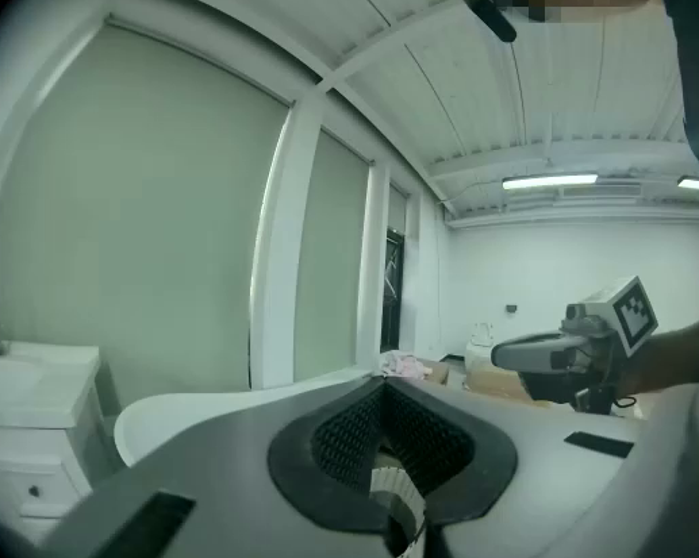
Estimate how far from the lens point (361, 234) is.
Close to 206.5 cm.
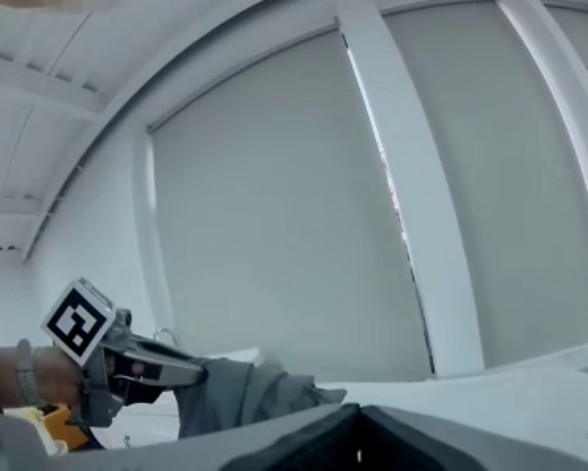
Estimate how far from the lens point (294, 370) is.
Close to 125.1 cm.
